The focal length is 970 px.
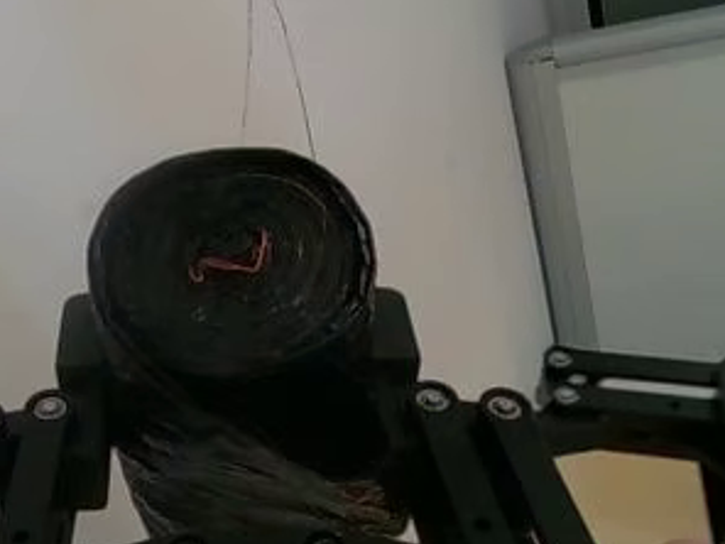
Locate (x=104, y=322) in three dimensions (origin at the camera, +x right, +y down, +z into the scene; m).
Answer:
(-0.040, 0.008, 0.147)

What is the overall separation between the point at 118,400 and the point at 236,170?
4.3 centimetres

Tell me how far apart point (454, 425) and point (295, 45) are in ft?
0.938

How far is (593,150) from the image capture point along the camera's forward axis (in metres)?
0.964

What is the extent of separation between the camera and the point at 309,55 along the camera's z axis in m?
0.426

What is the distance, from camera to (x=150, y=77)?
291 millimetres

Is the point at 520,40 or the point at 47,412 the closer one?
the point at 47,412

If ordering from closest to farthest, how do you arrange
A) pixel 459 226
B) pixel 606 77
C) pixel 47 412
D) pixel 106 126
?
1. pixel 47 412
2. pixel 106 126
3. pixel 459 226
4. pixel 606 77

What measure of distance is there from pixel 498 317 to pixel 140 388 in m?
0.677

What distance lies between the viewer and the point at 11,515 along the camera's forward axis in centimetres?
13.4

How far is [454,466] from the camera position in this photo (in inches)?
5.83

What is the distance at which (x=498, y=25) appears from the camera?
922 mm

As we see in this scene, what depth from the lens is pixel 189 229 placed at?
0.154m

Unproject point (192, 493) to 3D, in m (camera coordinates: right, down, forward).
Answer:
(-0.029, 0.037, 0.160)

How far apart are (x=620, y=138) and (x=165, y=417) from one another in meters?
0.858

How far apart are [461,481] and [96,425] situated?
0.057 meters

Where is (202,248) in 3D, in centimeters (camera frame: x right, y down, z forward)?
(-2.6, -0.4, 15.4)

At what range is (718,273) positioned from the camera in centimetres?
97.6

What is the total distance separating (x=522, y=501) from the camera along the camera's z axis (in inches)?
5.62

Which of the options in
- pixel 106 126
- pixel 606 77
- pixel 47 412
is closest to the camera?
pixel 47 412

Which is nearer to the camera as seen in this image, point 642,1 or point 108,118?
point 108,118

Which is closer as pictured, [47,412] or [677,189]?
[47,412]

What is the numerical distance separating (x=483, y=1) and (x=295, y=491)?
2.476 feet
